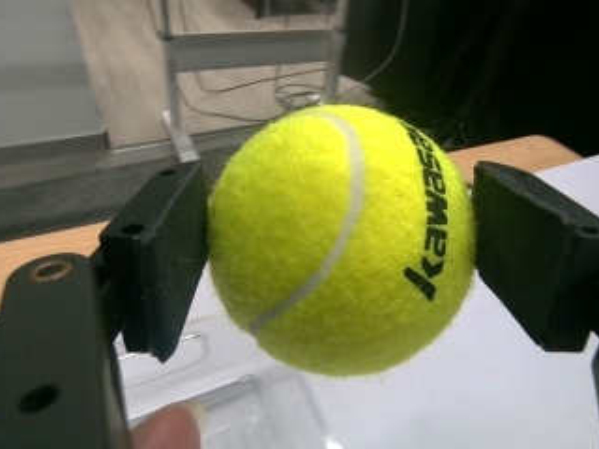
How much distance lies between the point at (141, 70) and the ball at pixel (341, 236), point to point? Round it. Say it as you would aloud. -> Two hundred sixty-one centimetres.
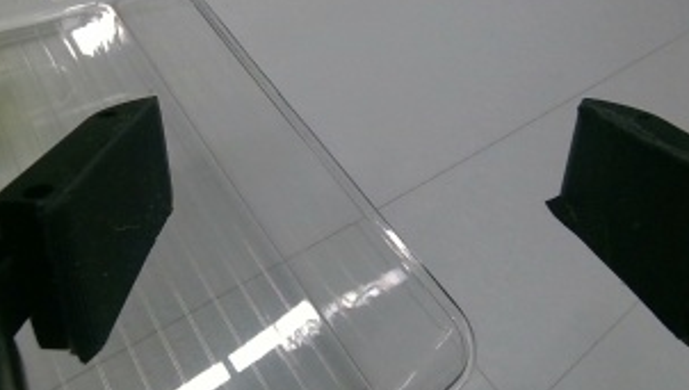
How much distance lies between the point at (227, 181) and the point at (674, 172), point to point? Round it. Say it as you would aloud. -> Seventeen centimetres.
